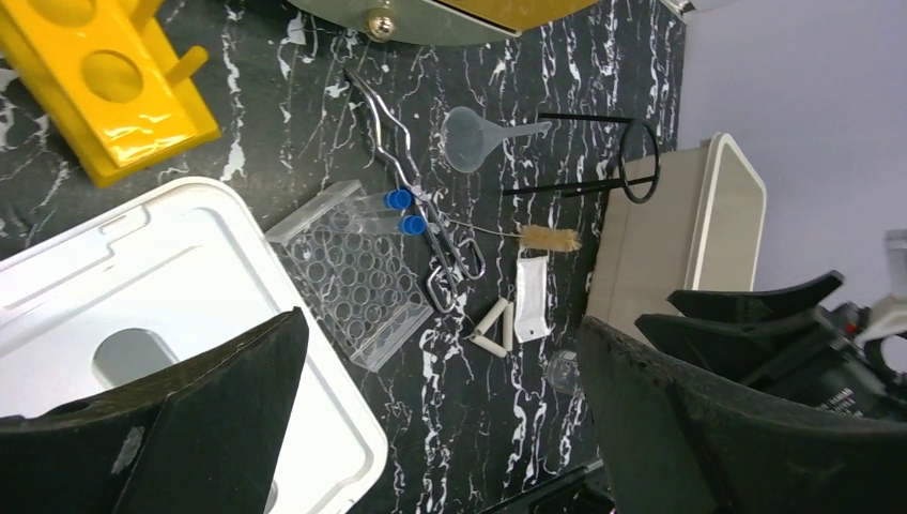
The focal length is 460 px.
Query: Is advancing the gripper 7 cm enough to take its fingertips past the blue cap @ <414, 224>?
Result: nope
Query: Toward the white pouch @ <531, 326> in the image: is the blue cap @ <414, 224> moved up or down?
Result: down
Query: Assuming the gripper does not move, does the white pouch @ <531, 326> need to slide leftward to line up with it?
Result: yep
Query: In the camera image, which side of the gripper is the blue cap @ <414, 224> on: left or right?
Result: left
Query: Does forward motion of 50 cm put the gripper's fingertips on the far side of the point level with the white pouch @ <531, 326>?
Result: yep
